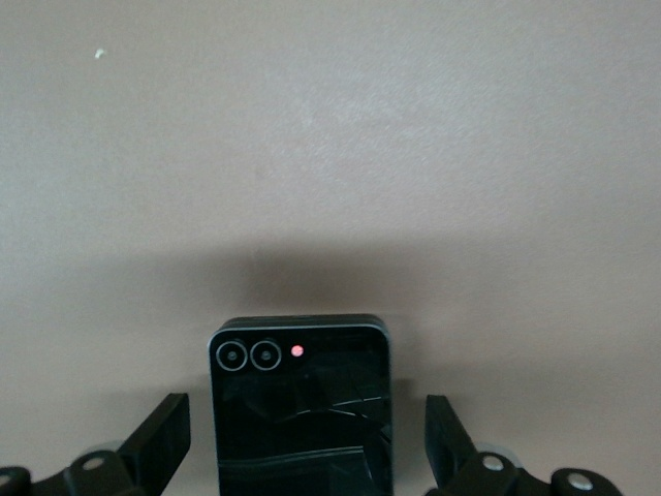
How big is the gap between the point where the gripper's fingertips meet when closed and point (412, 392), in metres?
0.045

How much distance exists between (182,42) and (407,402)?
0.569 ft

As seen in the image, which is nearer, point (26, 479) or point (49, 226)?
point (26, 479)

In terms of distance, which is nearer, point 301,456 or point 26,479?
point 26,479

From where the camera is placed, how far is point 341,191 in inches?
6.38

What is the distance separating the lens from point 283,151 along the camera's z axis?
160 mm

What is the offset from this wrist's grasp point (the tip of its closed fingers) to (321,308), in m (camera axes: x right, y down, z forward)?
(0.005, -0.039, 0.004)

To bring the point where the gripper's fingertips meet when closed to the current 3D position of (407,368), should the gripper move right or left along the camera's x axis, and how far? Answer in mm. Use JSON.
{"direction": "right", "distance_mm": 42}

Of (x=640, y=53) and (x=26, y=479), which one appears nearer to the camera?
(x=26, y=479)

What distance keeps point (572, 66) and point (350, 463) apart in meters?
0.179

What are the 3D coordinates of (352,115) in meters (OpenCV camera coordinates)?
(0.008, -0.054, 0.158)

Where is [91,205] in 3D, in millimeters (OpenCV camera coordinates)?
(-100, -20, 164)

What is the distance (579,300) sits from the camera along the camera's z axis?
165mm

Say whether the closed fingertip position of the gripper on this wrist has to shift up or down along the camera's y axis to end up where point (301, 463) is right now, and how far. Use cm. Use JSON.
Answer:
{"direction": "down", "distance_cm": 2.2}

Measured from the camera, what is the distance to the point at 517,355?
16.8 centimetres

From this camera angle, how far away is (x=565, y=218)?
0.161 meters

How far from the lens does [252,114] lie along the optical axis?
159mm

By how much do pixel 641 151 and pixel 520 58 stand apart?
0.061 meters

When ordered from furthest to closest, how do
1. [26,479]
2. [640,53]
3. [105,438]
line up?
[105,438] → [640,53] → [26,479]

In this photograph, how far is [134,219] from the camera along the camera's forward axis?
16.4 cm

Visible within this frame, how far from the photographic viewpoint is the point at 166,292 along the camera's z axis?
16.8 cm

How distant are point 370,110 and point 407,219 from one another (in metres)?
0.046

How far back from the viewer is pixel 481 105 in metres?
0.157

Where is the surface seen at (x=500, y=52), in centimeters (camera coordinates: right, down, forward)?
(6.5, -7.8, 15.5)

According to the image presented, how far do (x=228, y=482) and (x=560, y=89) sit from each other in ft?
0.667

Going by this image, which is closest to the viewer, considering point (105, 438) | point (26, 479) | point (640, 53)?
point (26, 479)

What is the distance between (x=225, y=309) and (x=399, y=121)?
0.105 meters
